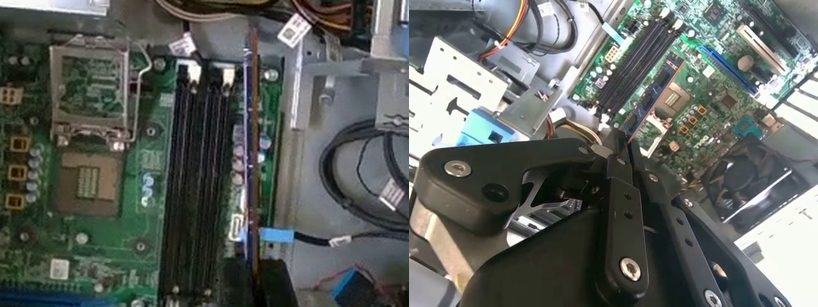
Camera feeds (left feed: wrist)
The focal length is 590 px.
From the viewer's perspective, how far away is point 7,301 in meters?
0.381

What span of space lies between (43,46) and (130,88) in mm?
62

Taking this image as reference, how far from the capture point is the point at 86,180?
14.86 inches

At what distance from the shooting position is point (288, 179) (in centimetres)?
39.3

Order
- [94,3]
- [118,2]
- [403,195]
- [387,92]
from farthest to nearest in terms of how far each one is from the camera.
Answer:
1. [403,195]
2. [387,92]
3. [118,2]
4. [94,3]

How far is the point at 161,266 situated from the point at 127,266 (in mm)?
23

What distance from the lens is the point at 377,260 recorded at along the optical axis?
0.401m

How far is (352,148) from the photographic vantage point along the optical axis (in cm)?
39.2

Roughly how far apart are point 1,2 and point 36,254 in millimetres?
204

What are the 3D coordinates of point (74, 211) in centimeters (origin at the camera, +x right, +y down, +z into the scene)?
(-8.3, 3.6, 37.8)

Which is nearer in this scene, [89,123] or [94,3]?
[94,3]

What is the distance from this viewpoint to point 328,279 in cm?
40.3

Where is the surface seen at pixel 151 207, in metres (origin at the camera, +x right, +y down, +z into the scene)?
(-0.034, 0.034, 0.381)

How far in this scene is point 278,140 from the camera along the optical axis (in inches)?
15.23

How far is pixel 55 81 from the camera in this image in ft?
1.168

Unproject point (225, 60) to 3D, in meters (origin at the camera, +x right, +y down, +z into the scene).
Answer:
(0.013, -0.060, 0.371)

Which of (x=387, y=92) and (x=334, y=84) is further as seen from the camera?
(x=334, y=84)

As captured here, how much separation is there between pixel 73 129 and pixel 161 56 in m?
0.072

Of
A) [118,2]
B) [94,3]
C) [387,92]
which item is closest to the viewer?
[94,3]

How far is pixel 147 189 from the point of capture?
37.9cm

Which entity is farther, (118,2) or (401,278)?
(401,278)

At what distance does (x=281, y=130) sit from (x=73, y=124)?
134 millimetres
